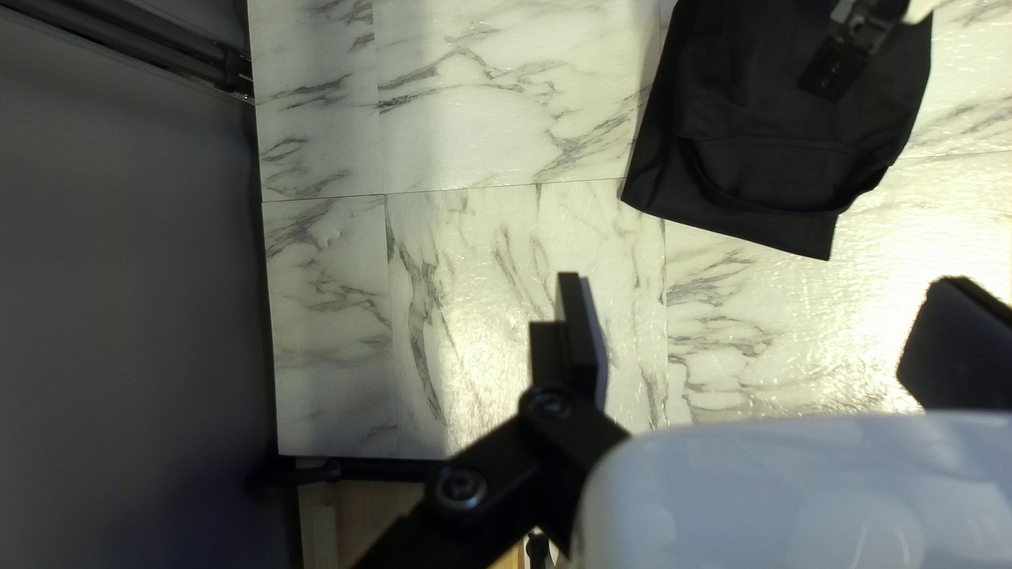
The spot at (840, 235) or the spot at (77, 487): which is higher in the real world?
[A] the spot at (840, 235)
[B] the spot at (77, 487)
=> B
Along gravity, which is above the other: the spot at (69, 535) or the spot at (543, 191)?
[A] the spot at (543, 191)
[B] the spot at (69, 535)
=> B
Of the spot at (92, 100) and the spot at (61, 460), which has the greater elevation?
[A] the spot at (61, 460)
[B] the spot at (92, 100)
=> A
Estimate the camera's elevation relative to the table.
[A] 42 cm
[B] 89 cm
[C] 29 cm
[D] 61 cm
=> D
